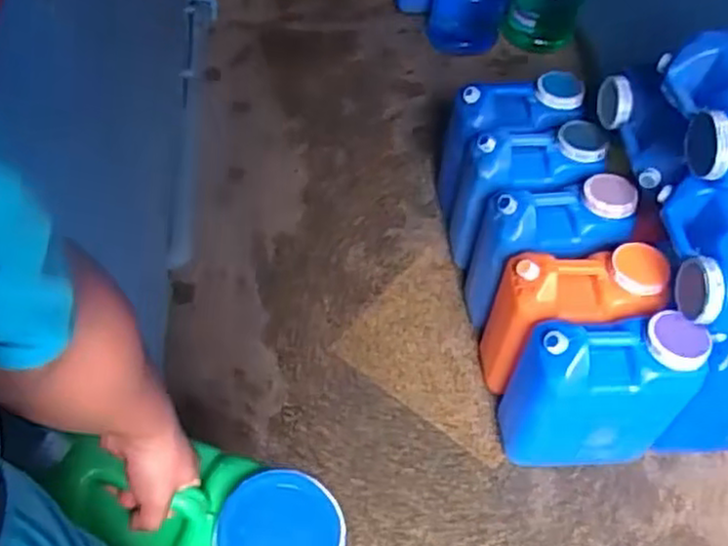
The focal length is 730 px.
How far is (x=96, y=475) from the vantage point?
0.680 m

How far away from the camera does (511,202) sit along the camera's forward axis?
159.1cm

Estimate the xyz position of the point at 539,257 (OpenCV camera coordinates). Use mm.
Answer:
(365, -32, 1513)

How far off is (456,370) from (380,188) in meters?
0.696

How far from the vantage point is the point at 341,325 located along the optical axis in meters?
1.844

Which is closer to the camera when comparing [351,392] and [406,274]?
[351,392]

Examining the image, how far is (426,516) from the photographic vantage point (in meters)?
1.571

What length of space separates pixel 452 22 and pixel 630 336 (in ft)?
5.770

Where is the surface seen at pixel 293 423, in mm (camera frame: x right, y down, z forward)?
(-164, 349, 1681)

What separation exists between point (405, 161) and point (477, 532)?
1.150 m

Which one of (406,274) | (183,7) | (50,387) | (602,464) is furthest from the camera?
(183,7)

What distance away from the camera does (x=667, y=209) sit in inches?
57.37

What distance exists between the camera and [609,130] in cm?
167.3

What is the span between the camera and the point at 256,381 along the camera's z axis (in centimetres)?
176.0

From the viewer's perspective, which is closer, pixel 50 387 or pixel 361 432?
pixel 50 387

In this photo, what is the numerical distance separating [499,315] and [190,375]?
74.9 cm

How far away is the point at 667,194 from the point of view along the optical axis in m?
1.470

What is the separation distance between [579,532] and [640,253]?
613 millimetres

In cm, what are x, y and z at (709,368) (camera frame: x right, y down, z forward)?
(65.9, 18.1, 138.3)

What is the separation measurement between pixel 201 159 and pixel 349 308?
2.305 feet

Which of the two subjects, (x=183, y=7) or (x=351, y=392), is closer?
(x=351, y=392)

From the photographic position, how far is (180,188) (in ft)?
7.074

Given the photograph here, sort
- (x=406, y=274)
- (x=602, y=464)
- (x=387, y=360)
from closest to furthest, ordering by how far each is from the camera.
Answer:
1. (x=602, y=464)
2. (x=387, y=360)
3. (x=406, y=274)
